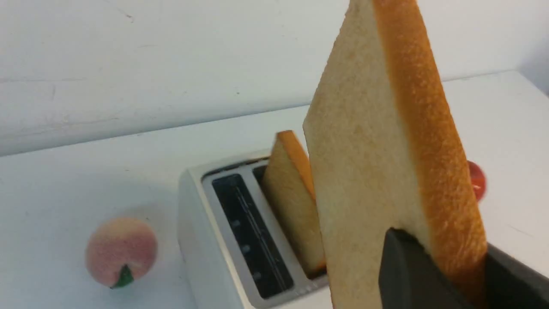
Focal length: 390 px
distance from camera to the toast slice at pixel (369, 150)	133 millimetres
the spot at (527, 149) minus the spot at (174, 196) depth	199 millimetres
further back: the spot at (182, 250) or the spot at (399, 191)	the spot at (182, 250)
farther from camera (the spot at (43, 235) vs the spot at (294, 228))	the spot at (43, 235)
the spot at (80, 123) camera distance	592 millimetres
